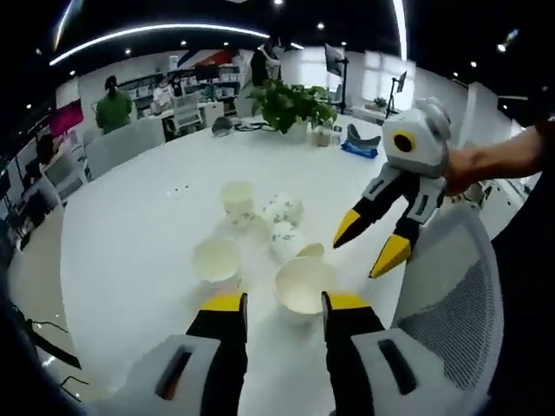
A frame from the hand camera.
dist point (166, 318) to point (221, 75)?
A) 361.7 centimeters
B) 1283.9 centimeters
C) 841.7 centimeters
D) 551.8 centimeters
D
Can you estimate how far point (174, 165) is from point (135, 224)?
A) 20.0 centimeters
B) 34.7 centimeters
B
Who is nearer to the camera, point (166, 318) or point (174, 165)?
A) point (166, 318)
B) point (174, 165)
A
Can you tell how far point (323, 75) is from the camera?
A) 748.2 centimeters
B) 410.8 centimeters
B
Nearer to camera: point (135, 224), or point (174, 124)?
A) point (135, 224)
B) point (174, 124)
A
